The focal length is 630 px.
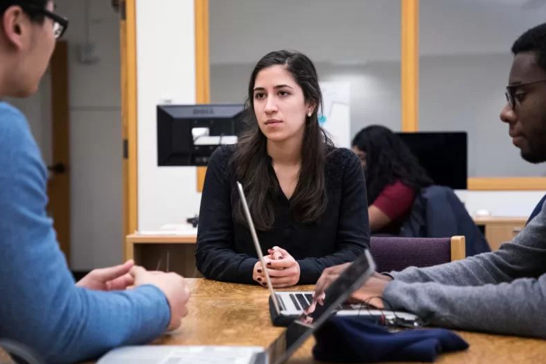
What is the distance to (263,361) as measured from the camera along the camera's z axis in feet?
2.60

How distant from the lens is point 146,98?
4.52 meters

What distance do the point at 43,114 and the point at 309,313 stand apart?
545 centimetres

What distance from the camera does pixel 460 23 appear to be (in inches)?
186

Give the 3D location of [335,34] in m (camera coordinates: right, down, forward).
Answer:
(0.48, -1.13, 4.78)

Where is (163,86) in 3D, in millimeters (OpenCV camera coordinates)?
(-789, -690, 4523)

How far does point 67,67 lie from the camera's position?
234 inches

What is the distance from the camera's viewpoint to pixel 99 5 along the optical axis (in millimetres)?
6003

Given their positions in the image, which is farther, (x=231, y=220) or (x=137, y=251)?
(x=137, y=251)

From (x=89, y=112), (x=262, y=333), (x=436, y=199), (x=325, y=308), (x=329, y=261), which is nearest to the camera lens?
(x=325, y=308)

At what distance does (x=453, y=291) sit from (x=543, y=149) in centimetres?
33

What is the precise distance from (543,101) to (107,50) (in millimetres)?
5382

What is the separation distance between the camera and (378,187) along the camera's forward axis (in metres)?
3.48

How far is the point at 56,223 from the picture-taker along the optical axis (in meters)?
5.92

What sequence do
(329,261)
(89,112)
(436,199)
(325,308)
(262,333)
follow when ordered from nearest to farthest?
1. (325,308)
2. (262,333)
3. (329,261)
4. (436,199)
5. (89,112)

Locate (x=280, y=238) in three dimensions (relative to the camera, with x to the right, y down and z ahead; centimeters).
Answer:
(2, 17, 188)

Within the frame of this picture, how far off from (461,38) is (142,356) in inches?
173

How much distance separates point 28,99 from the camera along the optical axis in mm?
5926

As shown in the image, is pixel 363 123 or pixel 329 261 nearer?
pixel 329 261

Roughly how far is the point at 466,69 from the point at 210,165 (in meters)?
3.29

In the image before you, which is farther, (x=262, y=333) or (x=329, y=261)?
(x=329, y=261)

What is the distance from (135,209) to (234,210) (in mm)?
2828

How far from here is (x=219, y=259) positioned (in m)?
1.73
